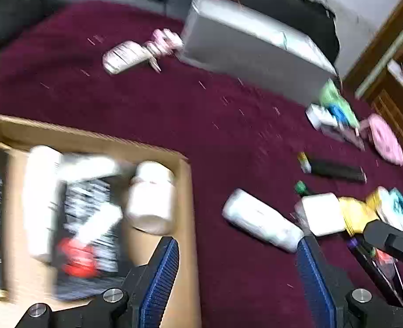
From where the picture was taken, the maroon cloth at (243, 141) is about 367 mm away.
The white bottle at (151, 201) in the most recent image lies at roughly 216 mm from the camera.
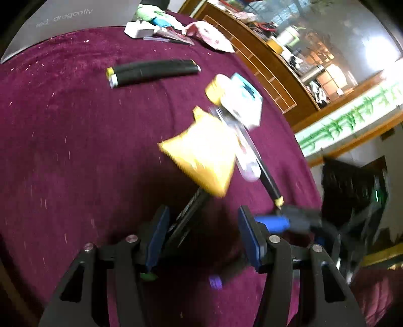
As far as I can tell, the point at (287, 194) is 246 mm from the camera.
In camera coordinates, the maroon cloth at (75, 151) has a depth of 97 mm.
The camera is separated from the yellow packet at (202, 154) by 131 mm.
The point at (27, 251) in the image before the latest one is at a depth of 175 mm.
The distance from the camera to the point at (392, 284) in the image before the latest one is 271 mm.
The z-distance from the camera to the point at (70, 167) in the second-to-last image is 215 mm.
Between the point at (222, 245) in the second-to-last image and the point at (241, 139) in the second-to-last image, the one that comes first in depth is the point at (222, 245) in the second-to-last image.
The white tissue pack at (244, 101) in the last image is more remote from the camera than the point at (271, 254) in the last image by 110 mm.
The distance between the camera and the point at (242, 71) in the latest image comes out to 339 mm.
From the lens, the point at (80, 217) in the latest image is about 85 mm away.
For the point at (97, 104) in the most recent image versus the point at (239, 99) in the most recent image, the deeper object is the point at (239, 99) in the most recent image.
